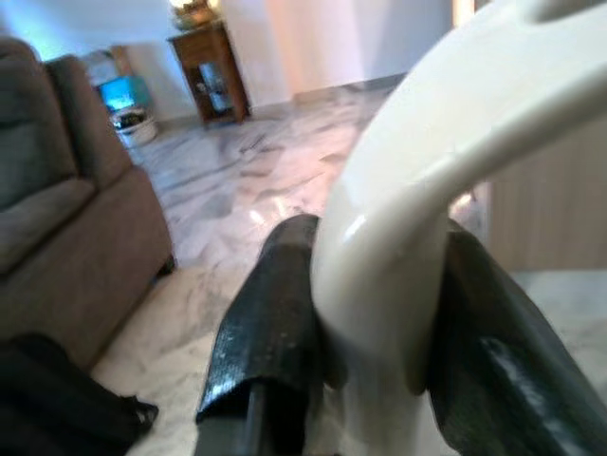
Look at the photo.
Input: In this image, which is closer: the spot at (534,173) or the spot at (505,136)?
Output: spot at (505,136)
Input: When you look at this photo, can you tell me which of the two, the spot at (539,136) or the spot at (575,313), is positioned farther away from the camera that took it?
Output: spot at (575,313)
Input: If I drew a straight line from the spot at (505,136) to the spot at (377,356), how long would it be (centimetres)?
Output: 4.7
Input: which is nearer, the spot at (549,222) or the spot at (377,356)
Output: spot at (377,356)
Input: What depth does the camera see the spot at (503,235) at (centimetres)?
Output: 105.5
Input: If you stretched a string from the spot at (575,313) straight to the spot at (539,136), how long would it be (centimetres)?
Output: 112.1
